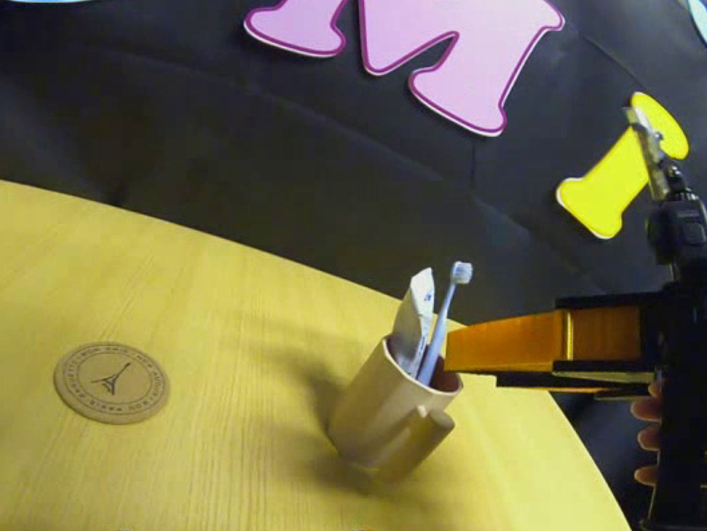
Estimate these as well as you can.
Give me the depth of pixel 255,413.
Pixel 255,413 sits about 322 mm away.
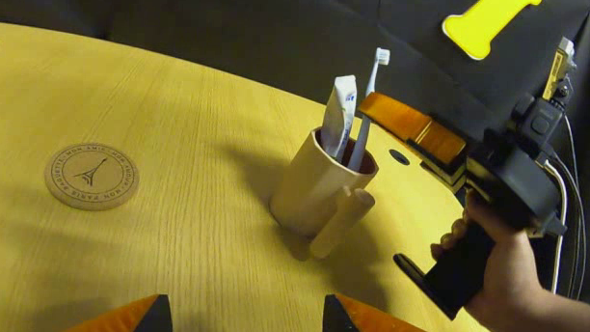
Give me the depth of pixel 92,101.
Pixel 92,101 sits about 323 mm away.
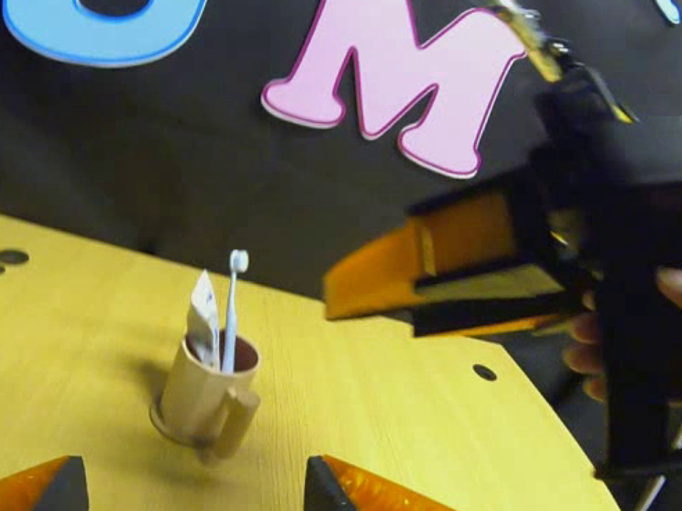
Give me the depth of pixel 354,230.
Pixel 354,230 sits about 707 mm away.
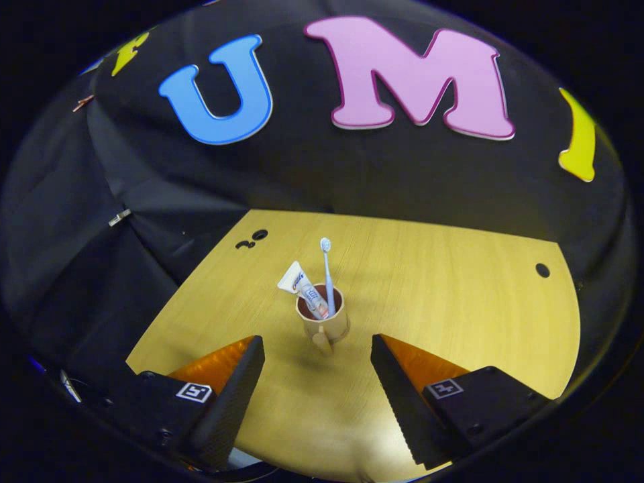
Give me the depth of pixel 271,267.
Pixel 271,267 sits about 544 mm away.
